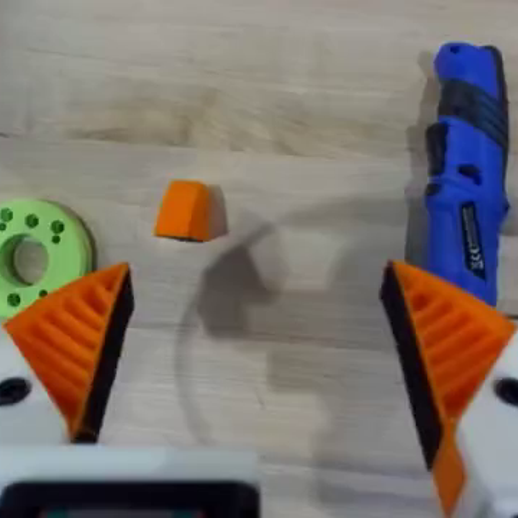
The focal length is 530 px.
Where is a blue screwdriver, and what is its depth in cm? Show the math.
Pixel: (468, 134)
Endpoints: (429, 174), (505, 174)
Span in pixels = 505 − 429 = 76 px
Real span ≈ 4.8 cm
Distance from the camera = focal length × real span ÷ span in pixels = 530 × 4.8 ÷ 76 = 33.5 cm
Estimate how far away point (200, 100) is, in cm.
39.0
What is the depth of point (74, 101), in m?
0.395
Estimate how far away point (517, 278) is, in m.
0.378
